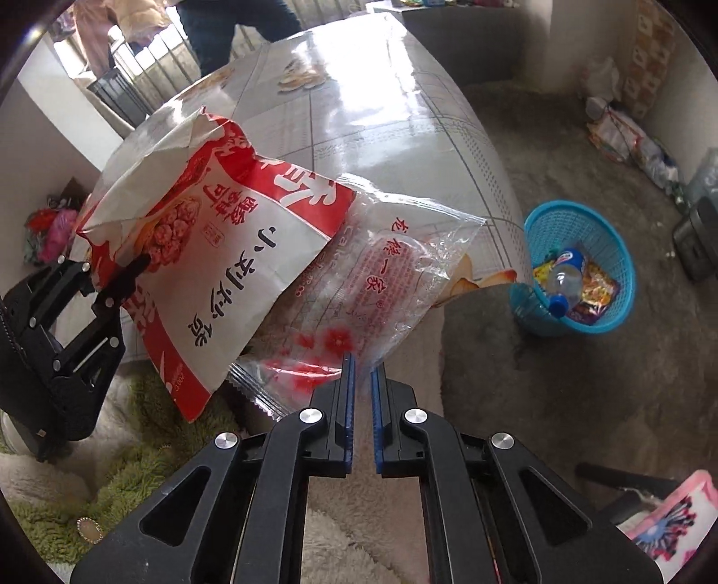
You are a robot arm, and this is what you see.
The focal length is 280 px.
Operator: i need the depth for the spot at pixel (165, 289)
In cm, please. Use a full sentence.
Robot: The estimated depth of the spot at pixel (165, 289) from the camera is 13.7 cm.
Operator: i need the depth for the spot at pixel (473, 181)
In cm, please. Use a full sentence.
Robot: The estimated depth of the spot at pixel (473, 181) from the camera is 14.9 cm.
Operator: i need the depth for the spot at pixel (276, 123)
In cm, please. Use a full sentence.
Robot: The estimated depth of the spot at pixel (276, 123) from the camera is 21.4 cm.
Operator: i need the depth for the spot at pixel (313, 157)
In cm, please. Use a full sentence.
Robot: The estimated depth of the spot at pixel (313, 157) from the camera is 18.1 cm.
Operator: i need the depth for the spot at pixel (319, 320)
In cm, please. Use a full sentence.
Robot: The estimated depth of the spot at pixel (319, 320) from the camera is 12.6 cm.
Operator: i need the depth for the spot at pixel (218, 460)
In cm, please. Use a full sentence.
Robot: The estimated depth of the spot at pixel (218, 460) from the camera is 5.3 cm.
